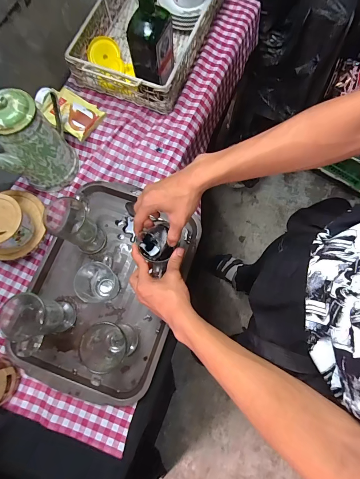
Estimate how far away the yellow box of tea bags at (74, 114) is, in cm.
65.2
